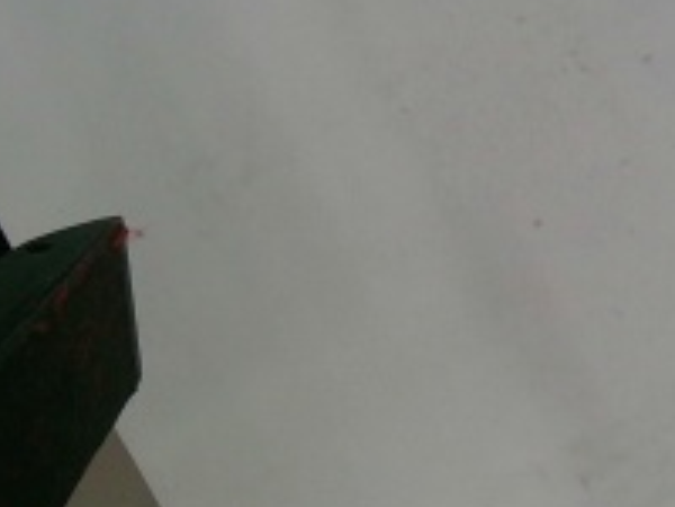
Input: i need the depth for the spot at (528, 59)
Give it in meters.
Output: 0.223
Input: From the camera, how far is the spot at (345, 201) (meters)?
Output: 0.239
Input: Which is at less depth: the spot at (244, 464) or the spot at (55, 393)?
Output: spot at (55, 393)
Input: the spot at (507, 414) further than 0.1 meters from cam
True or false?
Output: True
